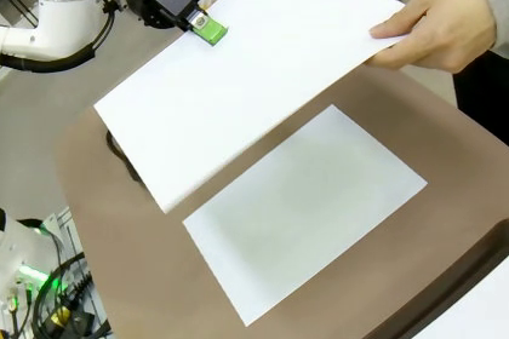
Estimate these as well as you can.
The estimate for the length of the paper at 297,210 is 292 mm.
